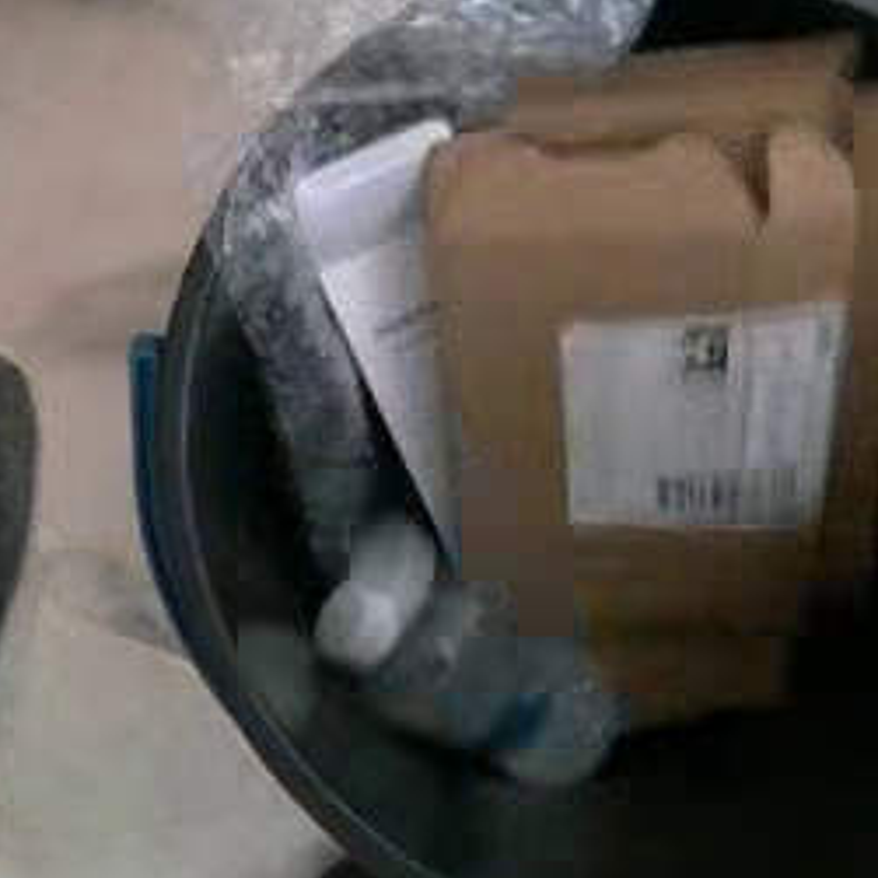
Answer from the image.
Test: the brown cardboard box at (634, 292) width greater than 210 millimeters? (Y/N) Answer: N
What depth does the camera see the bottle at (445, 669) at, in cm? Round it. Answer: roughly 53 centimeters
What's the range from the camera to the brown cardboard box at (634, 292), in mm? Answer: roughly 450 millimeters
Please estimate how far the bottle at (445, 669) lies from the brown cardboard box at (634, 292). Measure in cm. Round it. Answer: roughly 17 centimeters
